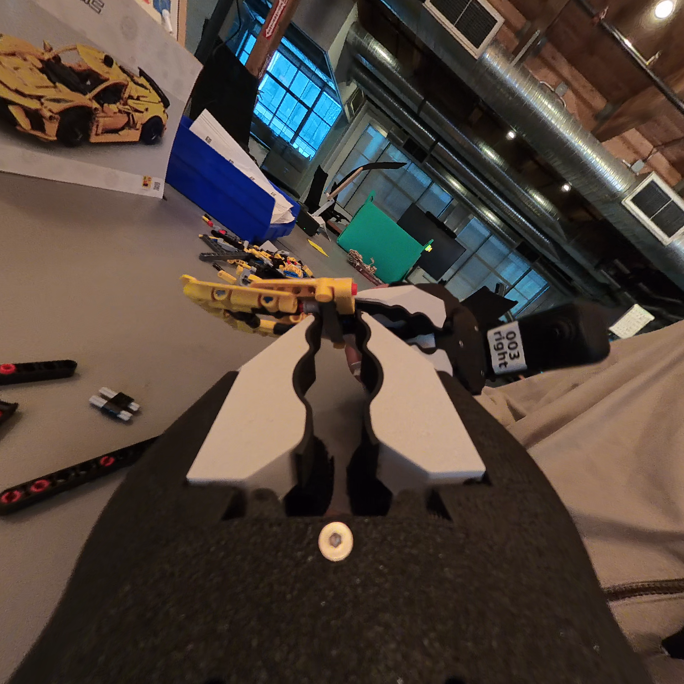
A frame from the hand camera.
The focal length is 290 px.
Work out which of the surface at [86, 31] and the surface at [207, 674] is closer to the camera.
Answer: surface at [207, 674]
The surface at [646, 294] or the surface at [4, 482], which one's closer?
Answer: surface at [4, 482]
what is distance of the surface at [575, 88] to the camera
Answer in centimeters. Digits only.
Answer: 311.6
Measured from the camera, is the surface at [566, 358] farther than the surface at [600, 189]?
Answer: No
